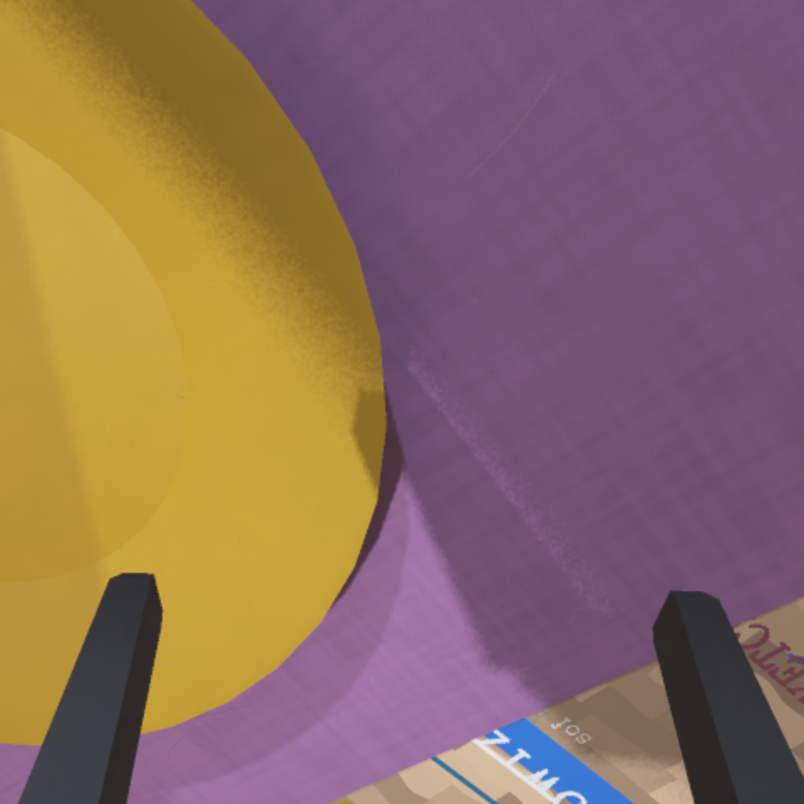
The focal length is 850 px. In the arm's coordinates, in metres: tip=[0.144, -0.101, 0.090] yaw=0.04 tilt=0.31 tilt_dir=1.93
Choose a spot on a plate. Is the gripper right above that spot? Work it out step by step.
Plate: pixel (59, 359)
Where the gripper would land: (433, 321)
Gap right in the picture ≈ -0.095 m
Gap up in the picture ≈ -0.015 m
Picture right, in the arm's axes = (cos(yaw), sin(yaw)) = (cos(0.04), sin(0.04)) = (0.999, 0.040)
Picture up, in the arm's axes = (-sin(yaw), cos(yaw)) = (-0.040, 0.999)
Move = gap right × picture right + gap up × picture up = -0.095 × (0.999, 0.040) + (-0.015) × (-0.040, 0.999) = (-0.094, -0.019) m
New position = tip + move = (0.144, -0.101) + (-0.094, -0.019) = (0.050, -0.120) m
Distance to move = √((-0.094)² + (-0.019)²) = 0.096 m
Lined up (within 0.02 m)? 0.096 ≥ 0.02, so no
